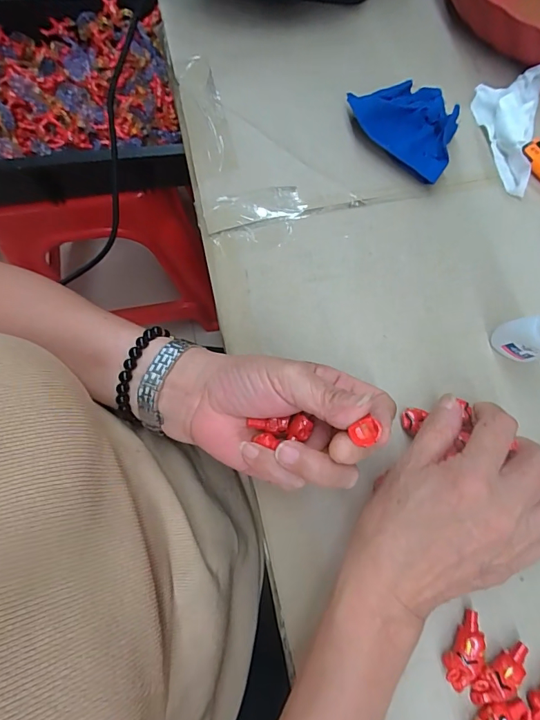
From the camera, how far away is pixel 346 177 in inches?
12.98

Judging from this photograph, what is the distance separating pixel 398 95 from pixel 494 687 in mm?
431

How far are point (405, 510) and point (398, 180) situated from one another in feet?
0.846

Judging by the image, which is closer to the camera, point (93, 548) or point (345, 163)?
point (93, 548)

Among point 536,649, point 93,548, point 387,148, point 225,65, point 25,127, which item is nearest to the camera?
point 93,548

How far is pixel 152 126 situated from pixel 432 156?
0.433 metres

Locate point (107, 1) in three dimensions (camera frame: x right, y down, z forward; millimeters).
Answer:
(-227, -515, 610)

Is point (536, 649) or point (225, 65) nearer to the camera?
point (536, 649)

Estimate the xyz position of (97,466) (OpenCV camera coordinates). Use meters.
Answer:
(-0.085, 0.054, 0.227)

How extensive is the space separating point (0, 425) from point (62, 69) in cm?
66.0

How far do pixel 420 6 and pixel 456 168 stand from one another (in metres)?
0.225

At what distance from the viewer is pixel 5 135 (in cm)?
61.1

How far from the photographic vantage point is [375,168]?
0.331 meters

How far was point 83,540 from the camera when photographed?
0.682 feet

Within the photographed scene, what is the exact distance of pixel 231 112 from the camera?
0.356 m

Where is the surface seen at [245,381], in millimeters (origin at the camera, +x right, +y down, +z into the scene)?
(-12, 12, 244)

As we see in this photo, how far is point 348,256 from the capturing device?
315 mm

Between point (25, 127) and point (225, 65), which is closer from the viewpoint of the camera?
point (225, 65)

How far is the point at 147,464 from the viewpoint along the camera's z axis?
283 millimetres

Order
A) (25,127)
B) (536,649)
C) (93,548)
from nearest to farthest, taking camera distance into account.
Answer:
1. (93,548)
2. (536,649)
3. (25,127)

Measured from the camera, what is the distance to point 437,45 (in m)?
0.411

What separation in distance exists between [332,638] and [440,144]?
0.354m

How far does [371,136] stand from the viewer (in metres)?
0.322
